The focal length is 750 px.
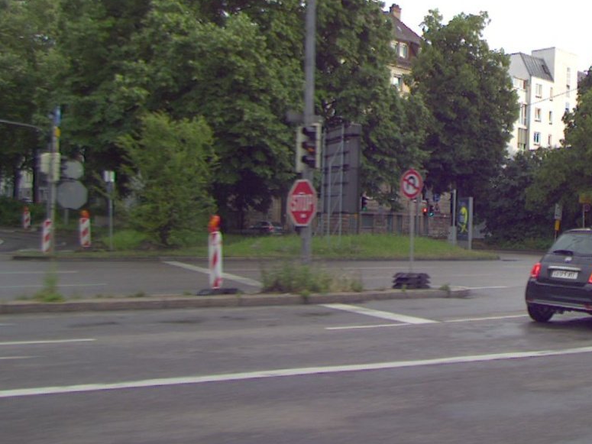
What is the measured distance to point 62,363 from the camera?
745cm

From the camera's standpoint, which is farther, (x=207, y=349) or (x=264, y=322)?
(x=264, y=322)

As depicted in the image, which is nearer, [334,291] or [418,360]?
[418,360]

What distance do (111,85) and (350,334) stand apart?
29.9 m

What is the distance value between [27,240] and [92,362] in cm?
1994

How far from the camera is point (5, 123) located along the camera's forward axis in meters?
59.7

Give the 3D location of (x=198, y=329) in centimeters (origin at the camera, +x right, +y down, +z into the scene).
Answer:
(-114, 126, 946)

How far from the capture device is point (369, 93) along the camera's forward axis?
42.2 meters

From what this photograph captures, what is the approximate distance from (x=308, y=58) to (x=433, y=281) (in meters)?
5.26

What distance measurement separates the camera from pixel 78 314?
10757mm

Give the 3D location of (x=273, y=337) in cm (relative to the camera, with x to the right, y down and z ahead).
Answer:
(-23, 131, 908)

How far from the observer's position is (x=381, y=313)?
1139 centimetres

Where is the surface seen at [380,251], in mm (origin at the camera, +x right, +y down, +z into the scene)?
(3327, 1089, 29140)

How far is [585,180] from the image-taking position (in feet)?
158

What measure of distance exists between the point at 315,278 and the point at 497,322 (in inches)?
198

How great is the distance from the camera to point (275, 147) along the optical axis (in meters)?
36.1

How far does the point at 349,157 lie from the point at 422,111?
839 inches

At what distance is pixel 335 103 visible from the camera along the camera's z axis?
4184cm

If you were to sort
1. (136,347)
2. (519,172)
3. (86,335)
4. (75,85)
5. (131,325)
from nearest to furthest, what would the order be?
1. (136,347)
2. (86,335)
3. (131,325)
4. (75,85)
5. (519,172)

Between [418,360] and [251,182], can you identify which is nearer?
[418,360]

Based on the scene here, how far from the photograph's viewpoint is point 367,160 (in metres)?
40.4

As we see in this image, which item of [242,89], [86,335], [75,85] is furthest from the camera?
[75,85]

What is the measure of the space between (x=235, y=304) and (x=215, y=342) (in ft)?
12.9
